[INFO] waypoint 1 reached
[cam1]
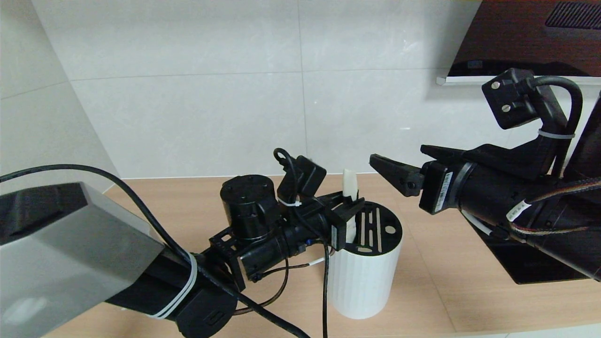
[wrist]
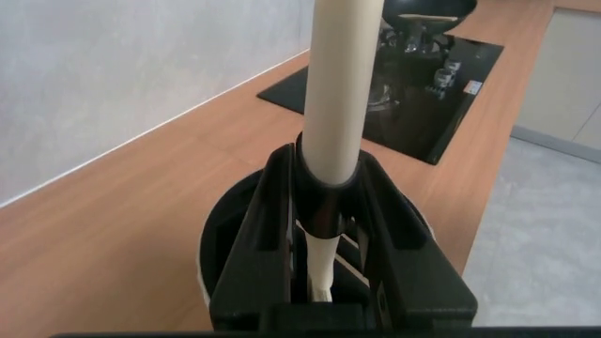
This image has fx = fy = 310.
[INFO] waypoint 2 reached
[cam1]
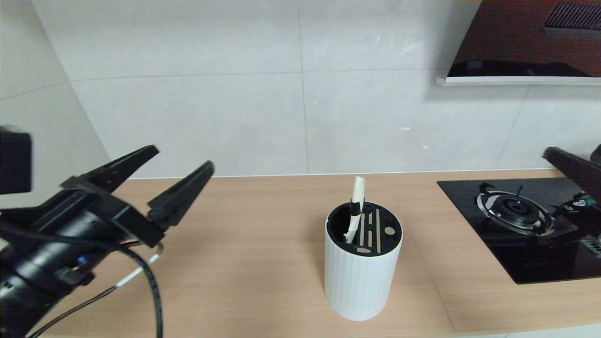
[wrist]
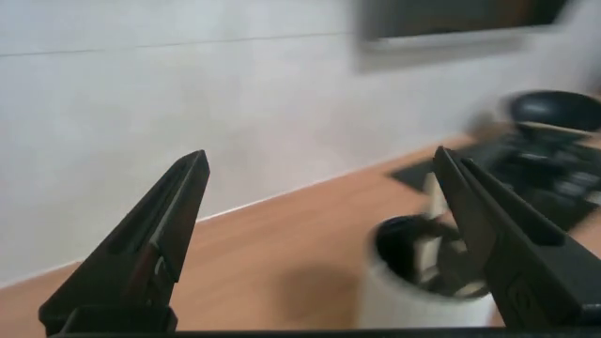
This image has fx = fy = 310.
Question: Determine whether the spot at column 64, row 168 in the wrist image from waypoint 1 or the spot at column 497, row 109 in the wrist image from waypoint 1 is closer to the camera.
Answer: The spot at column 64, row 168 in the wrist image from waypoint 1 is closest.

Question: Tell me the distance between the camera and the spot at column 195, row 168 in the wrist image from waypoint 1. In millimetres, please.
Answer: I'd say 525 mm.

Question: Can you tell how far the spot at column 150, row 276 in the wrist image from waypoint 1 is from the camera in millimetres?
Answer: That's 374 mm.

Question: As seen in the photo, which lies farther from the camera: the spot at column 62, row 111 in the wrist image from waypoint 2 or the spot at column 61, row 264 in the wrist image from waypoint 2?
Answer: The spot at column 61, row 264 in the wrist image from waypoint 2 sits farther back.

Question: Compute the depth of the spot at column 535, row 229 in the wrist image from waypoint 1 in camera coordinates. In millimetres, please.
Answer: I'd estimate 1245 mm.

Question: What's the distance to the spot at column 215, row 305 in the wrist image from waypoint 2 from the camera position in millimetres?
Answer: Looks like 523 mm.

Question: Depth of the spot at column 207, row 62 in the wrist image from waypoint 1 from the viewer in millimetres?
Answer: Roughly 662 mm from the viewpoint.

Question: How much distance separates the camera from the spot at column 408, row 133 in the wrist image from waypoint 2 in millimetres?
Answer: The depth is 1061 mm.

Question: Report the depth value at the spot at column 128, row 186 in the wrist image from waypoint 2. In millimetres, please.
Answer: I'd say 627 mm.

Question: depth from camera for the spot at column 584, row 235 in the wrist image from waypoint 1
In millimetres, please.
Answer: The camera is 1227 mm from the spot at column 584, row 235 in the wrist image from waypoint 1.

